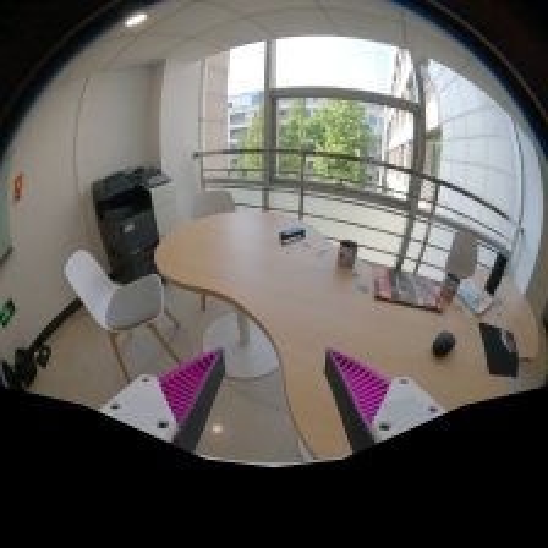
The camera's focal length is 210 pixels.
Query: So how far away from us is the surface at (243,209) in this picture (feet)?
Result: 8.1
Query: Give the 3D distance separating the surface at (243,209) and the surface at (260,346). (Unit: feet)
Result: 5.6
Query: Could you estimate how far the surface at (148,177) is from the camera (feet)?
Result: 4.9
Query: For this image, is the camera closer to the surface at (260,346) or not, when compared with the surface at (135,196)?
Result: yes
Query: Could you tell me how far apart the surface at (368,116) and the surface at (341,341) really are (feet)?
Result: 6.4
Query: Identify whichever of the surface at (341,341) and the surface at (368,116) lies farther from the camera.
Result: surface at (368,116)
